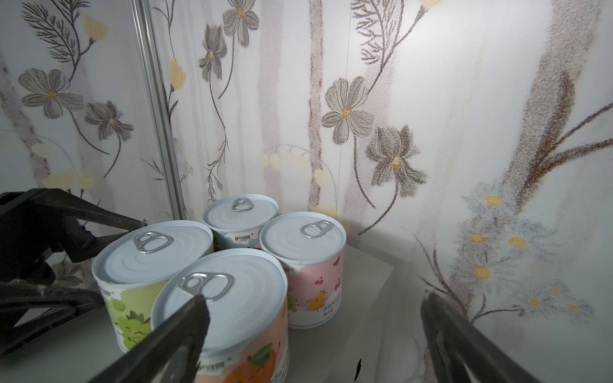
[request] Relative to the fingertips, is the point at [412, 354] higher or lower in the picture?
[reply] lower
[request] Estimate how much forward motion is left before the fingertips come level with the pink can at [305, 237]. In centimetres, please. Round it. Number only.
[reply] 9
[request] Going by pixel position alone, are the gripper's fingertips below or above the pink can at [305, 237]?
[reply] below
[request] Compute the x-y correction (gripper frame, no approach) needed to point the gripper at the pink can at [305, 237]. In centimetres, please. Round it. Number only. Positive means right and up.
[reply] -1, -4
